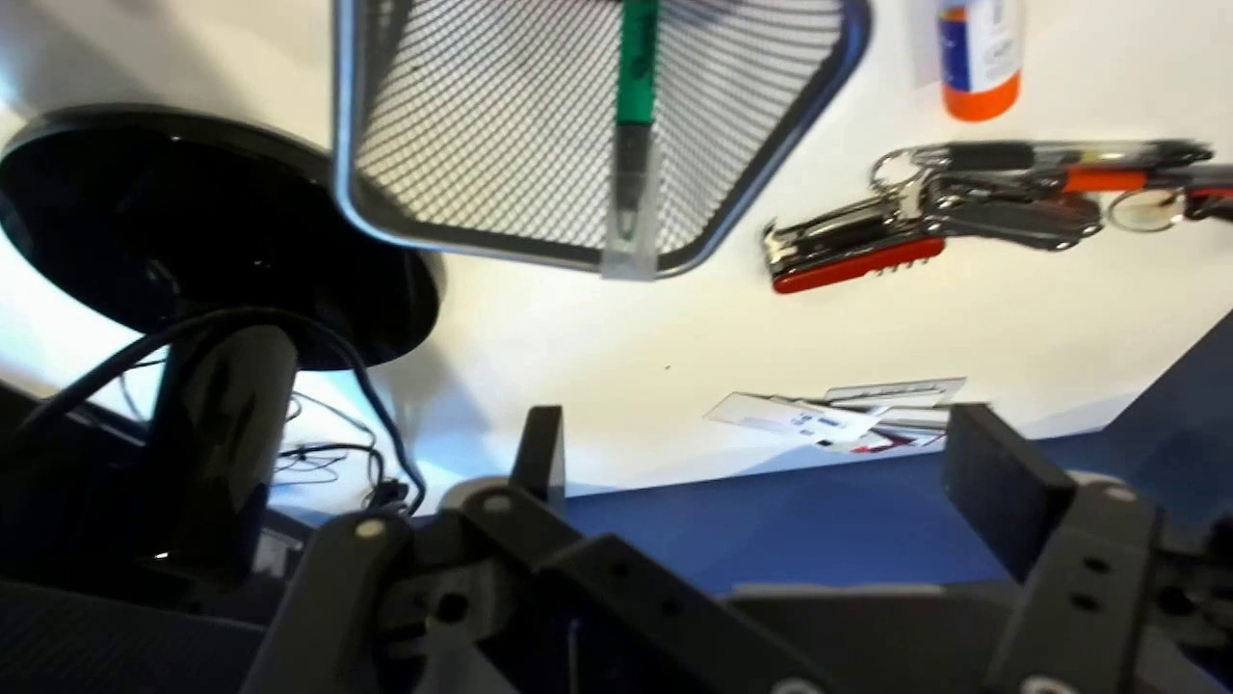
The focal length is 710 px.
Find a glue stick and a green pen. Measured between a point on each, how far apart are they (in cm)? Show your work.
Glue stick: at (969, 97), depth ≈ 25.7 cm
Green pen: at (636, 181), depth ≈ 18.4 cm
Gap in the image plane ≈ 13.2 cm
Depth gap = 25.7 − 18.4 = 7.3 cm
Total distance = √(gap in the image plane² + depth gap²) = √(13.2² + 7.3²) = 15.1 cm
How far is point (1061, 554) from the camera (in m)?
0.093
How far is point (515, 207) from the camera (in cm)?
19.2
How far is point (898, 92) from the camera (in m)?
0.289
